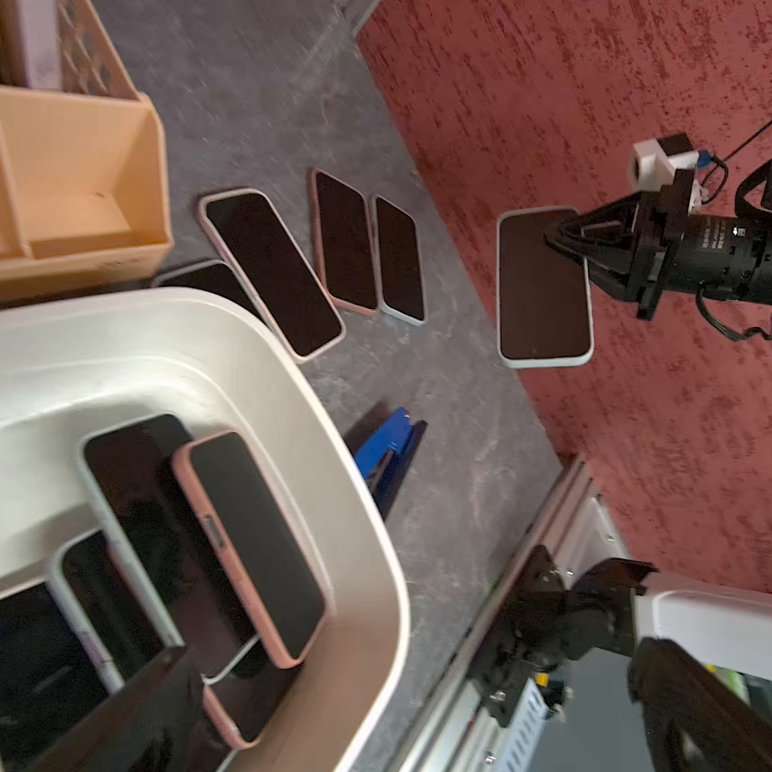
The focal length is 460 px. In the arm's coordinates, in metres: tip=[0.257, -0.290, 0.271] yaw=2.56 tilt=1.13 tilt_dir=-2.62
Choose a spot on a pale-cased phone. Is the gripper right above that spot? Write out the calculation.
Pale-cased phone: pixel (544, 286)
Going straight down, the gripper lands at: (124, 657)
Error right in the picture ≈ 0.212 m
Error up in the picture ≈ 0.259 m
Picture right, in the arm's axes = (cos(yaw), sin(yaw)) = (cos(2.56), sin(2.56)) = (-0.836, 0.549)
Picture up, in the arm's axes = (-sin(yaw), cos(yaw)) = (-0.549, -0.836)
Move = error right · picture right + error up · picture up = 0.212 · (-0.836, 0.549) + 0.259 · (-0.549, -0.836) = (-0.319, -0.100) m
Target = tip + move = (0.257, -0.290) + (-0.319, -0.100) = (-0.062, -0.390) m
Distance to move = √((-0.319)² + (-0.100)²) = 0.334 m
Lined up (within 0.02 m)? 0.334 ≥ 0.02, so no
